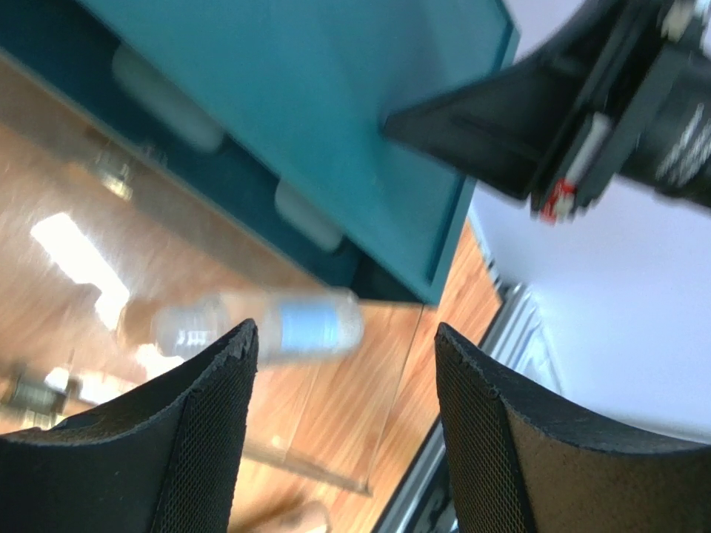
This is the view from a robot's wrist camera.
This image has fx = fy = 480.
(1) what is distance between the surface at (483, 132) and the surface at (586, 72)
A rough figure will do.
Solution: Around 0.05 metres.
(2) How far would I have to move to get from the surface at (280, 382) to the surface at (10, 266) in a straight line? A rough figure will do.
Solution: The distance is about 0.21 metres.
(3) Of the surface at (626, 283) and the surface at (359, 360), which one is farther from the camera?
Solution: The surface at (626, 283) is further.
